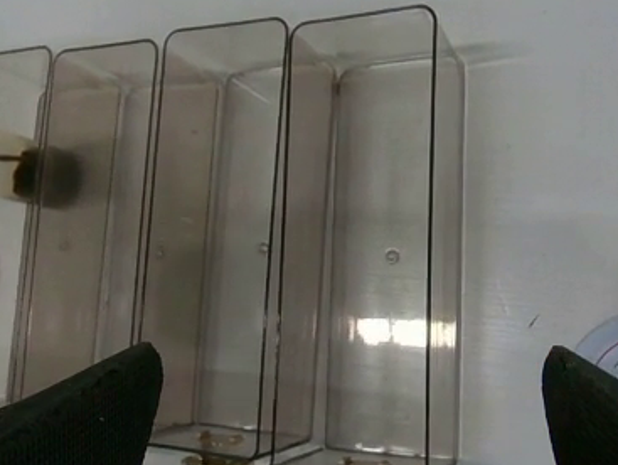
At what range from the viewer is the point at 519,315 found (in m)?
0.332

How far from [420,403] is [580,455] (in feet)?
0.789

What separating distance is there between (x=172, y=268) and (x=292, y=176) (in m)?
0.114

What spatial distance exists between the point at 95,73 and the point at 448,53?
230 millimetres

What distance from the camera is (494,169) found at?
35.1 centimetres

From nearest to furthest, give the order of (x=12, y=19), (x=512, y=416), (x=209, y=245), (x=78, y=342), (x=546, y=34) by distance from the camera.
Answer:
(x=512, y=416) → (x=546, y=34) → (x=209, y=245) → (x=78, y=342) → (x=12, y=19)

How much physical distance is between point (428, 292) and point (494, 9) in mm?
161

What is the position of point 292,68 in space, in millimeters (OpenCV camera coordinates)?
(-8, -84, 348)

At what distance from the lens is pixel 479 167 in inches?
13.96

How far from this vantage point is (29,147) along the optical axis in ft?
1.489

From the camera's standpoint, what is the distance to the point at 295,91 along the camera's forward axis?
353 millimetres

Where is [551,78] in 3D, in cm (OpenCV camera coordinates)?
(12.9, -8.2, 34.4)

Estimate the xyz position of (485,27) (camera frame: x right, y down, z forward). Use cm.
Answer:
(9.8, -11.3, 36.5)

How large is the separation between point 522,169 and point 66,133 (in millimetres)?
320

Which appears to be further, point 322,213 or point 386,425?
point 322,213

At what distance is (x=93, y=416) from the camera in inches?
4.61

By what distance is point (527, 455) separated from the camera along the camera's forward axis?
0.320m

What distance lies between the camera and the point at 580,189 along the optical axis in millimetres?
329

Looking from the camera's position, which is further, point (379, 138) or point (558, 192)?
point (379, 138)

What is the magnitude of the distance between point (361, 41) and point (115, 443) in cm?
28.3

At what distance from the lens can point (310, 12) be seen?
41.6 cm

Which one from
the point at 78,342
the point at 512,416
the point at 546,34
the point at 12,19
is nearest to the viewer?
the point at 512,416

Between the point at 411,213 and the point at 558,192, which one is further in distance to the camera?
the point at 411,213
